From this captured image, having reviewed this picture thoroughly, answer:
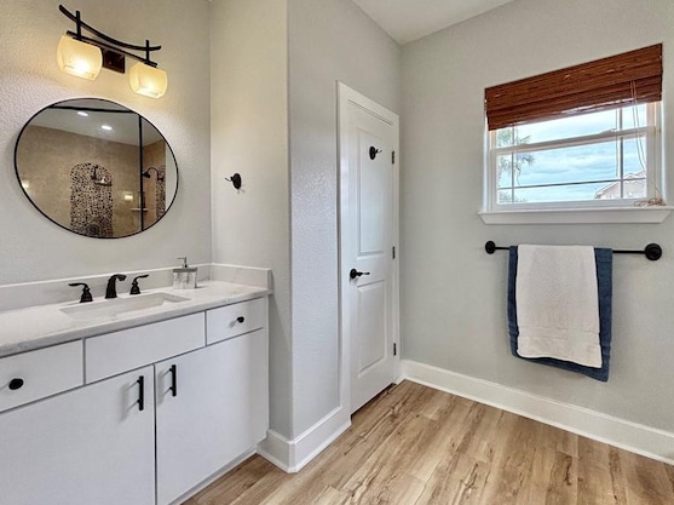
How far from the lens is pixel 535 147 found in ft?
6.75

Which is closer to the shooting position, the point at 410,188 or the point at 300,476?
the point at 300,476

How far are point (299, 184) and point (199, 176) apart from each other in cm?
74

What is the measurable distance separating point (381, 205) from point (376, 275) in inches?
20.0

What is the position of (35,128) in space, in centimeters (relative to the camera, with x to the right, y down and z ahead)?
(-133, -55, 138)

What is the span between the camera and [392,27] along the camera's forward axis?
2.29 meters

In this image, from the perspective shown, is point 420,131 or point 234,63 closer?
point 234,63

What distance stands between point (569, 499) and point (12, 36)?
3.15 meters

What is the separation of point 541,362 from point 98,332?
233 cm

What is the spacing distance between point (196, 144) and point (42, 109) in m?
0.72

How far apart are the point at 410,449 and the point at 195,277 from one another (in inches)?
60.0

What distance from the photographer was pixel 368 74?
7.11 ft

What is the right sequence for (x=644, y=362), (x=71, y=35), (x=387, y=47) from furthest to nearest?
(x=387, y=47), (x=644, y=362), (x=71, y=35)

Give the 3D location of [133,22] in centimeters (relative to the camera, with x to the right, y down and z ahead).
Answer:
(-109, -123, 166)

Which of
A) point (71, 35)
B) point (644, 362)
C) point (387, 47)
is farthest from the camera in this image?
point (387, 47)

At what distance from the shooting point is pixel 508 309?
212 centimetres

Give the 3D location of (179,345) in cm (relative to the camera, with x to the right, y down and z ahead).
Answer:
(-66, 38, 135)

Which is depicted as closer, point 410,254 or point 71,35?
point 71,35

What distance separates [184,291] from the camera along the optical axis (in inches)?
67.9

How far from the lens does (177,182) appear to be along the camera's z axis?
1.87 meters

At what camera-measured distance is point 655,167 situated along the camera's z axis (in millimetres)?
1729

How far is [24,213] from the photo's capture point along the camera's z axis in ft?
4.49

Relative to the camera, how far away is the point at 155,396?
4.23ft
